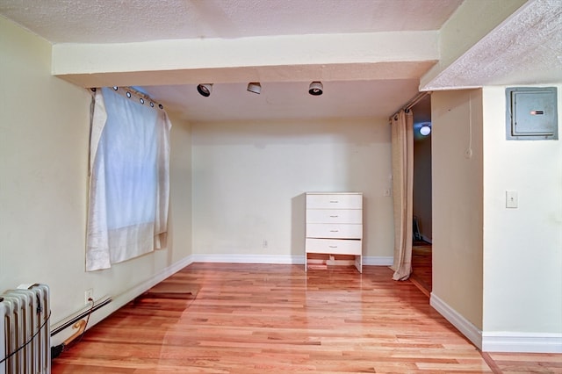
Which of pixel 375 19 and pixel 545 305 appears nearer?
pixel 375 19

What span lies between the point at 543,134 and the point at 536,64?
0.56m

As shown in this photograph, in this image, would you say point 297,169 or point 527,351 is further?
point 297,169

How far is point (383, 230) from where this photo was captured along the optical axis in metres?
3.63

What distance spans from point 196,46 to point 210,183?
251 centimetres

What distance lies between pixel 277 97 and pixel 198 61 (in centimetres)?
126

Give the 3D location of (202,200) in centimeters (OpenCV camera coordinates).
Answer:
(-126, 22, 385)

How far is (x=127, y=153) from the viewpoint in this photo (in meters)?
2.34

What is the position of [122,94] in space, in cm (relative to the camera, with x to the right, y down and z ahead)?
(-149, -87, 226)

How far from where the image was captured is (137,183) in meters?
2.47

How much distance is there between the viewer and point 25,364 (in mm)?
1287

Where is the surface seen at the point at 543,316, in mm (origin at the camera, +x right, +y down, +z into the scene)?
(1856, 914, 1693)

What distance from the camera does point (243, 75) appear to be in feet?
5.52

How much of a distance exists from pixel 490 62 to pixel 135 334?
307 cm

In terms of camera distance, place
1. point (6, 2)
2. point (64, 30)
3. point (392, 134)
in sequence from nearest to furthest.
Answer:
1. point (6, 2)
2. point (64, 30)
3. point (392, 134)

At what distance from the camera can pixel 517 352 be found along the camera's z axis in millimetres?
1694

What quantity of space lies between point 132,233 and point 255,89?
184 cm

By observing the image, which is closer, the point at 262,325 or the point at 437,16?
the point at 437,16

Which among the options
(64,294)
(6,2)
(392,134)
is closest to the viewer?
(6,2)

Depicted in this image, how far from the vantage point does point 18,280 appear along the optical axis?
1462 millimetres

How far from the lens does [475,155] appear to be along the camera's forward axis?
70.2 inches

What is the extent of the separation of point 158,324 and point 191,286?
2.62ft

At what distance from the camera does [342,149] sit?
368 centimetres
